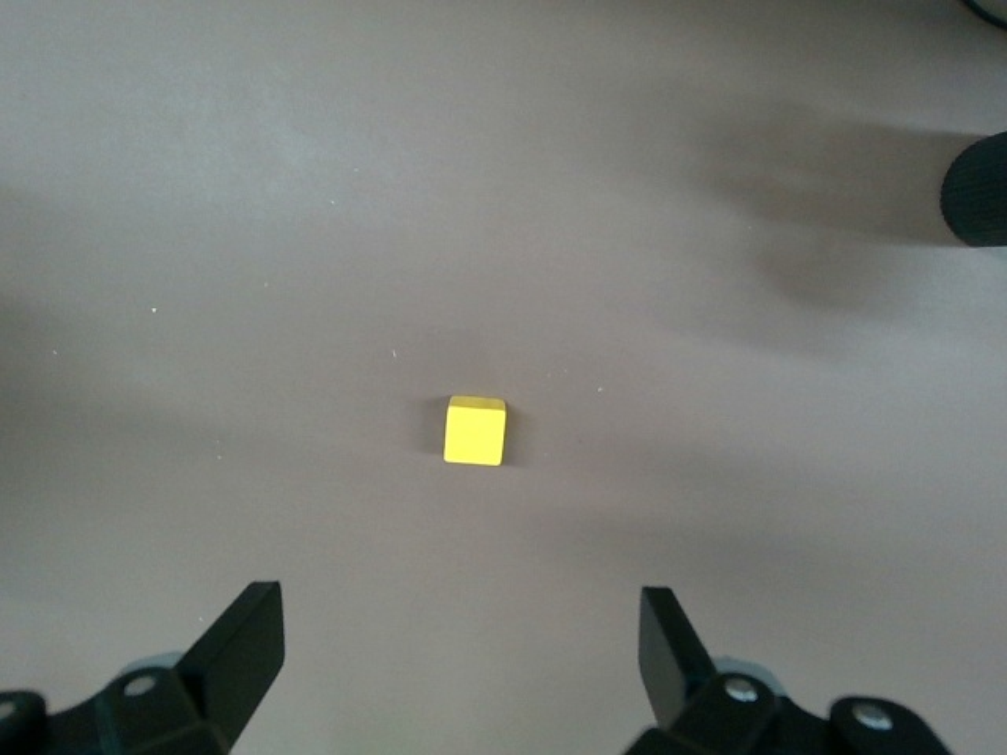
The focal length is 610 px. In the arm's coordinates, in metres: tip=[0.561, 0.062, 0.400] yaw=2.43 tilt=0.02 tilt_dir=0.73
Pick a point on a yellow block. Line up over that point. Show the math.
Yellow block: at (477, 420)
Where the gripper would land: (492, 384)
Offset right in the image: about -0.012 m
Offset up in the image: about -0.024 m
Image right, in the arm's axes = (cos(yaw), sin(yaw)) = (cos(2.43), sin(2.43)) = (-0.757, 0.653)
Image up, in the arm's axes = (-sin(yaw), cos(yaw)) = (-0.653, -0.757)
Move = offset right * image right + offset up * image up = -0.012 * (-0.757, 0.653) + (-0.024) * (-0.653, -0.757) = (0.025, 0.010) m
New position = tip + move = (0.561, 0.062) + (0.025, 0.010) = (0.586, 0.072) m
Distance to move = sqrt(0.025^2 + 0.010^2) = 0.027 m
Lined up before moving (within 0.02 m)? 0.027 >= 0.02, so no
